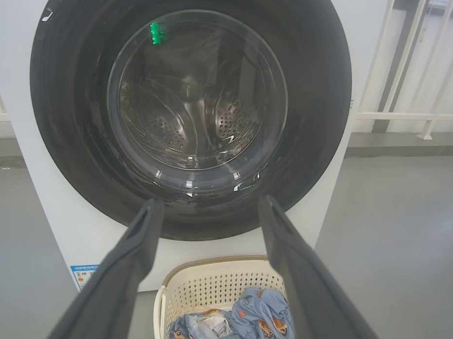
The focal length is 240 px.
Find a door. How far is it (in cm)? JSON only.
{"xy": [66, 112], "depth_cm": 34.0}
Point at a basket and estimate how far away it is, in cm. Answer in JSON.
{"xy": [217, 283], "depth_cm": 54.4}
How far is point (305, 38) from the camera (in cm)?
32.7
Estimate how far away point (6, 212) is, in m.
0.839
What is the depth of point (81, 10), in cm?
28.4
